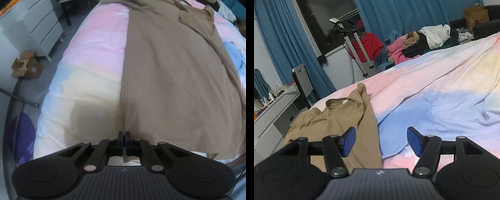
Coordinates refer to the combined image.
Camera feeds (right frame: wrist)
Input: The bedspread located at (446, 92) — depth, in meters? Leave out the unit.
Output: 0.398
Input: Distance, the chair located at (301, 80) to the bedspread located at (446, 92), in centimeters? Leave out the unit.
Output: 139.7
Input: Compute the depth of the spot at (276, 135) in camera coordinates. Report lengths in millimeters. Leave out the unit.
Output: 1079
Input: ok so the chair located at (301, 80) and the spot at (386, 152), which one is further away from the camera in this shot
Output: chair located at (301, 80)
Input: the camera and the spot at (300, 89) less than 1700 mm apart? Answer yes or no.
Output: yes
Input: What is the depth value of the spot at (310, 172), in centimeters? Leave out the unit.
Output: 5.2
